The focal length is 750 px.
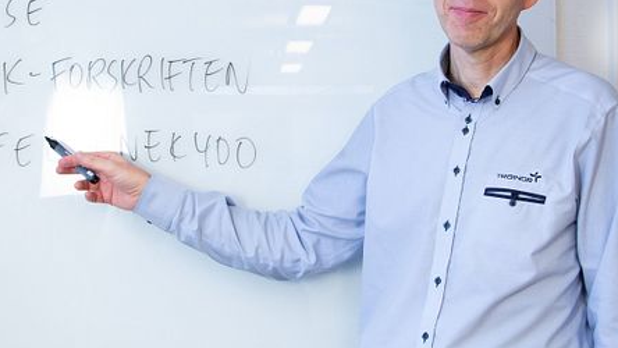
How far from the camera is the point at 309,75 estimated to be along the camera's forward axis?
5.12 feet

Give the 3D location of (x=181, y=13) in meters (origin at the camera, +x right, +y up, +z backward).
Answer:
(-0.26, 0.33, -1.52)

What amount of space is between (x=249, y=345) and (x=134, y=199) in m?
0.39

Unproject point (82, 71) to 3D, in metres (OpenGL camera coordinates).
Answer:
(-0.46, 0.21, -1.49)

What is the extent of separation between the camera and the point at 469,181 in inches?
51.5

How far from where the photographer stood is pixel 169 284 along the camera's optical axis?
5.05 ft

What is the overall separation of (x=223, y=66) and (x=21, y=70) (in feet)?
1.36

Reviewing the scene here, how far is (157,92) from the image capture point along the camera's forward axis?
4.97ft

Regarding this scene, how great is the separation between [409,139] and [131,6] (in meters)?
0.62

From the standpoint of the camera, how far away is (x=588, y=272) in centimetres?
131

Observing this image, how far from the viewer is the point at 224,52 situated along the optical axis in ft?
5.04

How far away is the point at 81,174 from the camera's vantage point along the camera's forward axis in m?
1.49

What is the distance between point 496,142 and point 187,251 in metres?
0.65

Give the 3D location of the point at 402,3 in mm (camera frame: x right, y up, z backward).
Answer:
(196, 358, -1585)

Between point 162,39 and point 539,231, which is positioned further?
point 162,39

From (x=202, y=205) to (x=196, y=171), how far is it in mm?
111

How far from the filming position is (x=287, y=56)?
5.10 feet

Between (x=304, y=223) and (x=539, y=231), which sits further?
(x=304, y=223)

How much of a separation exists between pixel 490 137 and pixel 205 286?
0.64 m

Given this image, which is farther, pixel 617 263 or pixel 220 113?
pixel 220 113

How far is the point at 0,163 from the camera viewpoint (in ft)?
4.85
